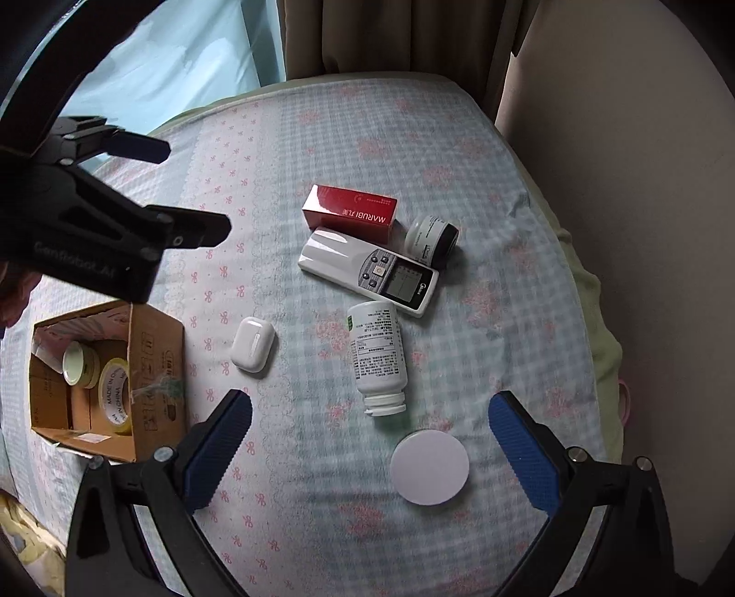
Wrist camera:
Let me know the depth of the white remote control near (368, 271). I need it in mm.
290
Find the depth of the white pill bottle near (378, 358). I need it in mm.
243
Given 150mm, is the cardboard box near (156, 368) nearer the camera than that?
Nope
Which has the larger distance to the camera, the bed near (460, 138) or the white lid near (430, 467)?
bed
